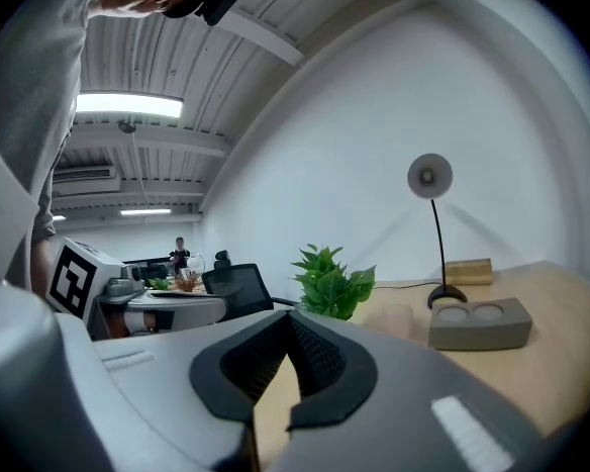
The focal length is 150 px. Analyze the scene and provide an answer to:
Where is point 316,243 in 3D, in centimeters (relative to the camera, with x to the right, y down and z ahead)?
(16.4, 5.3, 114.6)

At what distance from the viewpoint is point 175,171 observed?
2.454m

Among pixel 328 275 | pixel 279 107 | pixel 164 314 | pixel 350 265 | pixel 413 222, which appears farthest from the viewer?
pixel 279 107

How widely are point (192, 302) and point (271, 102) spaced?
1834 mm

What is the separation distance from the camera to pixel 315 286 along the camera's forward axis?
34.2cm

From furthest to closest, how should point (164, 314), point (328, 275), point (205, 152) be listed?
point (205, 152) > point (328, 275) > point (164, 314)

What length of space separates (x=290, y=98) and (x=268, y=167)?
2.404ft

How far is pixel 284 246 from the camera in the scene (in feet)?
4.665

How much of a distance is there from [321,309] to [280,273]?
119.4 cm

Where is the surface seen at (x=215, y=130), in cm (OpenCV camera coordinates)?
(-115.5, -156.0, 184.1)

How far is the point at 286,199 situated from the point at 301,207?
206mm

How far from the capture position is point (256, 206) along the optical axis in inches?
68.37

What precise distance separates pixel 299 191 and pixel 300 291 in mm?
863

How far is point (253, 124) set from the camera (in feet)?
4.983

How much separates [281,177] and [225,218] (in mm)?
1554

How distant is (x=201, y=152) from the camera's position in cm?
185.8

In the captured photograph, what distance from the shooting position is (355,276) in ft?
1.197

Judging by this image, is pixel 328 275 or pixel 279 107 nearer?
pixel 328 275

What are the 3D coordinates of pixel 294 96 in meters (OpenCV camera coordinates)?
(0.005, -1.323, 1.159)

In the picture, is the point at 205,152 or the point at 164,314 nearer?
the point at 164,314

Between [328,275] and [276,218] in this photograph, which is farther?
[276,218]

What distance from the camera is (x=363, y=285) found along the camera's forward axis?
33.3 cm

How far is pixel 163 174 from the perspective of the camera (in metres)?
2.403
